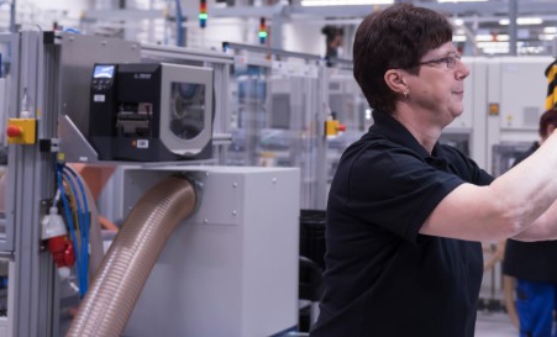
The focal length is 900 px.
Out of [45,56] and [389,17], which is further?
[45,56]

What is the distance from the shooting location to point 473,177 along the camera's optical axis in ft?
6.99

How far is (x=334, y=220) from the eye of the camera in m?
1.90

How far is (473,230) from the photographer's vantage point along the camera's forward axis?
1.59 meters

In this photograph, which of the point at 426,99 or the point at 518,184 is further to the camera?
the point at 426,99

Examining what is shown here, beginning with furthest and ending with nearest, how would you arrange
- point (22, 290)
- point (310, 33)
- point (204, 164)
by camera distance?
1. point (310, 33)
2. point (204, 164)
3. point (22, 290)

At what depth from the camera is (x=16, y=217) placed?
3.03m

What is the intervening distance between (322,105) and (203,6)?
2.07 meters

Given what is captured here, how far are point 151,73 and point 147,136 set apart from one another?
0.21 meters

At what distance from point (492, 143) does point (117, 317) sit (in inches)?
163

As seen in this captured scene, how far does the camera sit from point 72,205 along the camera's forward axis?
10.2ft

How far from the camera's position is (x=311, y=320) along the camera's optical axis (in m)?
4.12

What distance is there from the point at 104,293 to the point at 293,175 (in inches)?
40.0

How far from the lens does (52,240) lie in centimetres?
301

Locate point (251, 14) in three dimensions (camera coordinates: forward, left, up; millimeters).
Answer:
(9977, 300, 1710)

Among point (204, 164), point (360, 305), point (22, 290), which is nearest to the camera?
point (360, 305)

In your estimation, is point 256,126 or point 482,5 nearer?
point 256,126

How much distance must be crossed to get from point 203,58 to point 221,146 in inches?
17.4

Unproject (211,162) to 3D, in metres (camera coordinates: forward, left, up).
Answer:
(3.74, 0.27, 0.03)

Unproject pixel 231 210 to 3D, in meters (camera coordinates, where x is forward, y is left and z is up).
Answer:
(3.21, 0.16, -0.15)

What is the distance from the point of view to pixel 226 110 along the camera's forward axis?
4.13m

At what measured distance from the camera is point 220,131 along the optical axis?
161 inches

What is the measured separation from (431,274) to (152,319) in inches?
66.9
